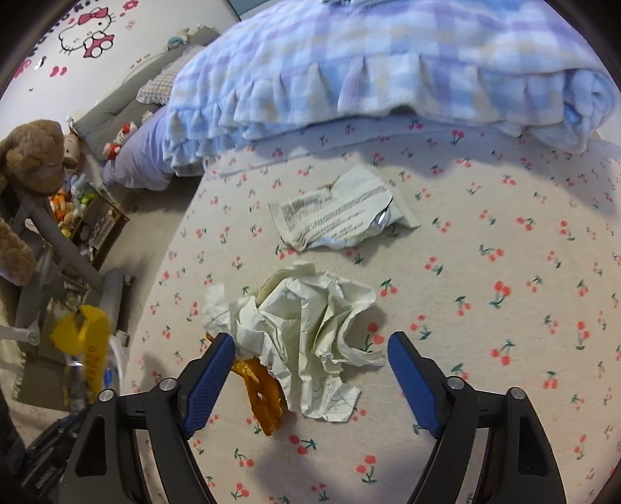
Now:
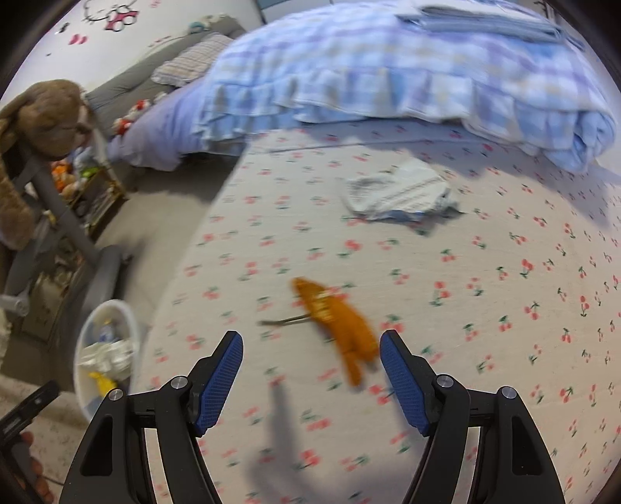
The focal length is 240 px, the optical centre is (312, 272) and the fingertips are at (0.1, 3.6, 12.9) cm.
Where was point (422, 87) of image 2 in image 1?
[356, 77]
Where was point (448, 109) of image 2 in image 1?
[390, 97]
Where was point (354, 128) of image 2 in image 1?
[302, 137]
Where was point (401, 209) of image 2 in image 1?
[332, 236]
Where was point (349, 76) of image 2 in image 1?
[282, 82]
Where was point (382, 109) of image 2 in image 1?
[319, 113]
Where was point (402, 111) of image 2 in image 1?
[339, 110]
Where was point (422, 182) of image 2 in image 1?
[360, 197]
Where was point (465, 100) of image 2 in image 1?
[409, 82]
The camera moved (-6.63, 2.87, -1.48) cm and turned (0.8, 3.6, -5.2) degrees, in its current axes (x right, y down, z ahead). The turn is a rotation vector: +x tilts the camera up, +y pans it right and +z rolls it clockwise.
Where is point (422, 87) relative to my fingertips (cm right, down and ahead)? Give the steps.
Match in image 1: (356, 77)
Lens distortion: too large to triangulate
Estimated depth ≈ 16.4 cm
Right of the camera ≈ 10.8 cm
Down from the camera ≈ -18.3 cm
Offset = (right, down, depth) - fingertips = (10.8, -18.3, 16.4) - (0.1, 3.6, 12.9) = (10.7, -21.9, 3.5) cm
Between the fingers? no
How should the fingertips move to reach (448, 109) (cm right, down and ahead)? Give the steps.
Match in image 1: (390, 97)
Lens distortion: too large to triangulate
Estimated depth ≈ 15.7 cm
Right of the camera ≈ 12.7 cm
Down from the camera ≈ -15.3 cm
Offset = (right, down, depth) - fingertips = (12.7, -15.3, 15.7) - (0.1, 3.6, 12.9) = (12.6, -18.9, 2.8) cm
Between the fingers? no
